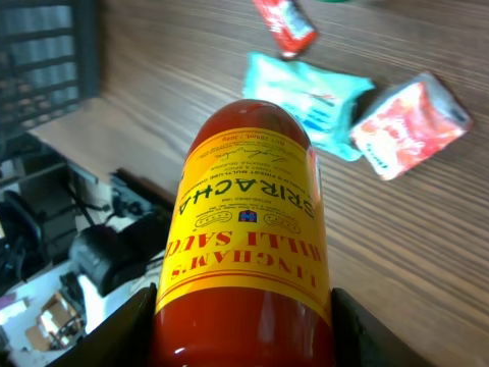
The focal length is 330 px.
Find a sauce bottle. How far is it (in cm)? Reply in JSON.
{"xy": [242, 301], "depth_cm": 7.2}
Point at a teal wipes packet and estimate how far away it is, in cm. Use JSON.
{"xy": [315, 93], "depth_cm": 28.6}
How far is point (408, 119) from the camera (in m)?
0.247
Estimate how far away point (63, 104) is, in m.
0.484
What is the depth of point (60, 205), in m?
2.309
